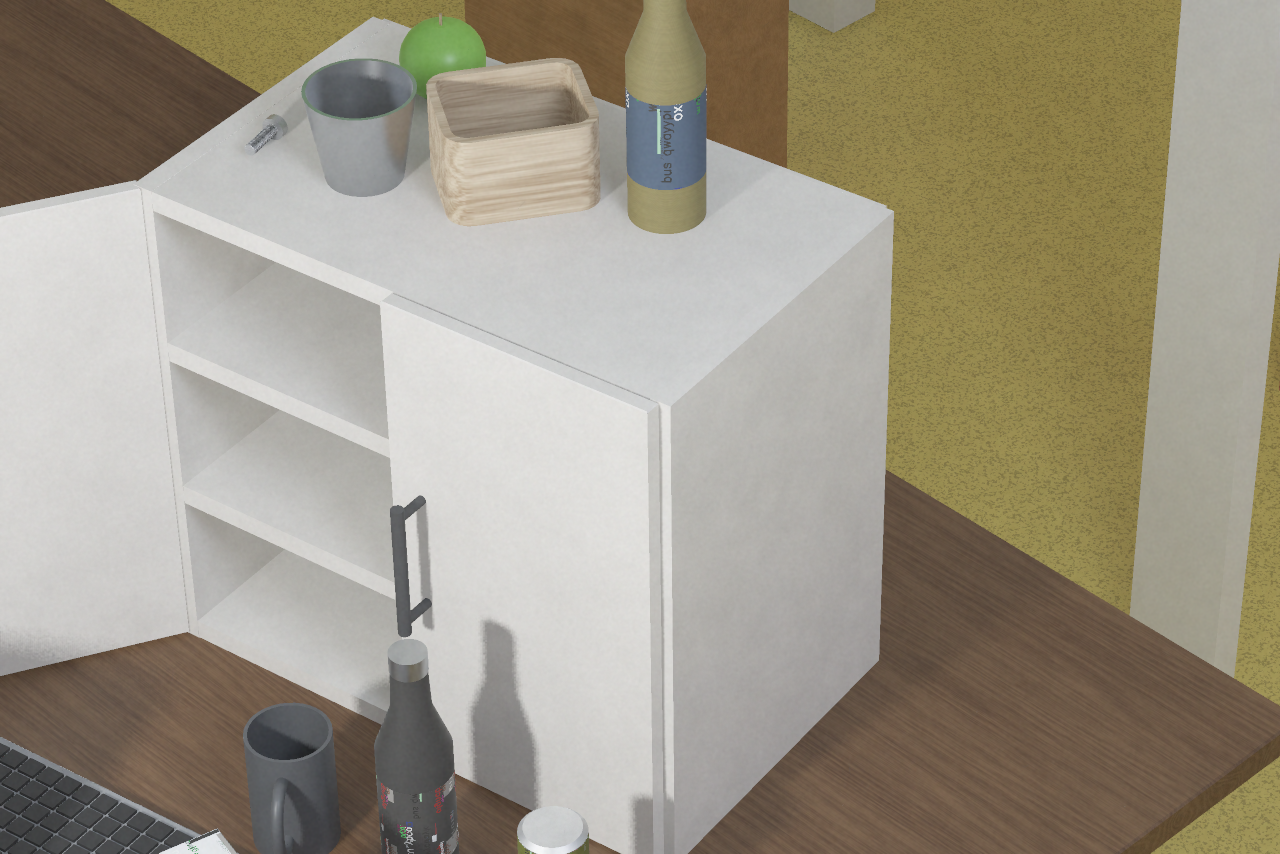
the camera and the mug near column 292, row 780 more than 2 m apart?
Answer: Yep.
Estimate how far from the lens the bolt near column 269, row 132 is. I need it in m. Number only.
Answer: 3.00
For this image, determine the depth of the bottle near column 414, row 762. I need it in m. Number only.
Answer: 2.90
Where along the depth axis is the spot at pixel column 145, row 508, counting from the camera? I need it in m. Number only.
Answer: 3.15
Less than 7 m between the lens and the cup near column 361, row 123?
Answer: Yep.
